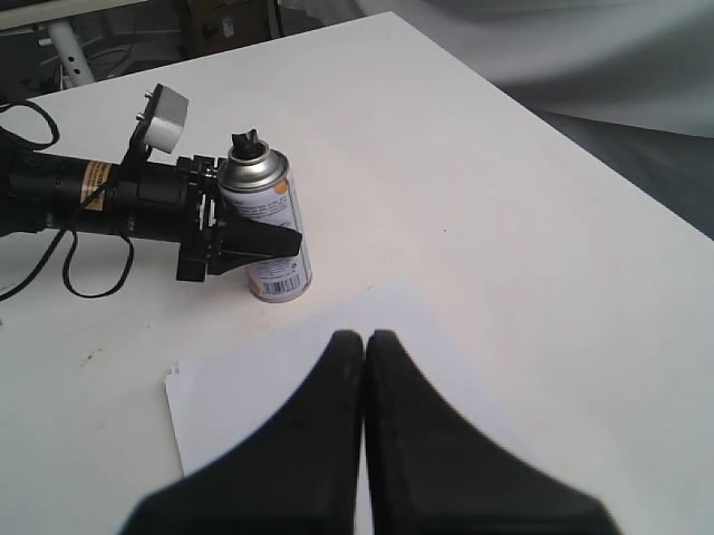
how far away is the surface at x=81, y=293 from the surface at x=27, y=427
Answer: 0.141 meters
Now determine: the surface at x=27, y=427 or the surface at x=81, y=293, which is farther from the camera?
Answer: The surface at x=81, y=293
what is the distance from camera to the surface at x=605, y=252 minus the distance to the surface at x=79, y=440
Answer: 0.094 meters
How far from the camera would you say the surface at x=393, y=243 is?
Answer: 0.553 meters
